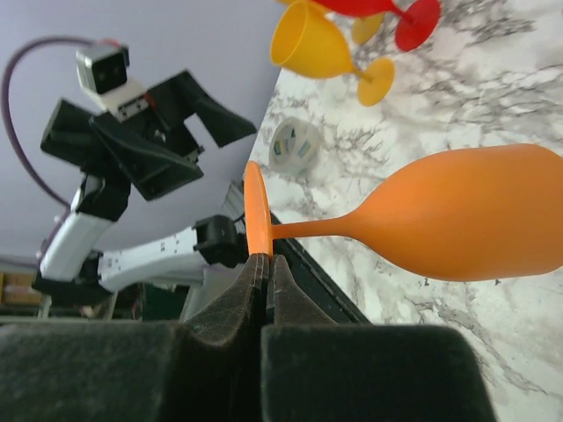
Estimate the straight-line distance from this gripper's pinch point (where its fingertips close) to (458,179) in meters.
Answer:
0.104

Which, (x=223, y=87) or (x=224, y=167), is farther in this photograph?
(x=224, y=167)

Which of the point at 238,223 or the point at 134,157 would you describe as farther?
the point at 238,223

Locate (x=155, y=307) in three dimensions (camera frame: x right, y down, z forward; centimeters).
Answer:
(-93.0, 67.6, 247.6)

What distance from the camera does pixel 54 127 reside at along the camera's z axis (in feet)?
1.265

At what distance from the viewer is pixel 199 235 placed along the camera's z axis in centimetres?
63.0

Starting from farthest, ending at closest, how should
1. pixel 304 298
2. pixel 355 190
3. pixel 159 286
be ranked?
pixel 159 286 > pixel 355 190 > pixel 304 298

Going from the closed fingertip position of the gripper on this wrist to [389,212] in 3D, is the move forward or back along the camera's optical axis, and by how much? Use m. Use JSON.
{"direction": "forward", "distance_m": 0.030}

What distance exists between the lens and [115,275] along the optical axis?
2.032 feet

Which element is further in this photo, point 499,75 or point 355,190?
point 355,190

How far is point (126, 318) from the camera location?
267.7 centimetres

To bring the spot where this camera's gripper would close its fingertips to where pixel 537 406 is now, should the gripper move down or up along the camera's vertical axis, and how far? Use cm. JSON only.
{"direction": "down", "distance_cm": 14.5}

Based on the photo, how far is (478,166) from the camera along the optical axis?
0.586 ft

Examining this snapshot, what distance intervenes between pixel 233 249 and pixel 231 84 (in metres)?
0.425

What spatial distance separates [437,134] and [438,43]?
0.417 ft

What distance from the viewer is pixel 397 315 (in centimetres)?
42.5

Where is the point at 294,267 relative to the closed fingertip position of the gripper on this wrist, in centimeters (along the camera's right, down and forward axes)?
(2.4, 8.0, 48.4)

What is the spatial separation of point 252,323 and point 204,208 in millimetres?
897

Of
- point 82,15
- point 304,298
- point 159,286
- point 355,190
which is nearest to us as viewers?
point 304,298

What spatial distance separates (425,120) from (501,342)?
270 millimetres

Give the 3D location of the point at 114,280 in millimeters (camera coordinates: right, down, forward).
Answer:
(-310, 122, 626)

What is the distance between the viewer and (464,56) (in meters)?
0.407

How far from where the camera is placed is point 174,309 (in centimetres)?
256.3

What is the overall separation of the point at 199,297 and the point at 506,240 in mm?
945

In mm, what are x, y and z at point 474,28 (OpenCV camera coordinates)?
(225, -219, 402)

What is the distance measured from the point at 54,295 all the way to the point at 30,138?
34.3 cm

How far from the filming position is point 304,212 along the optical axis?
63.3cm
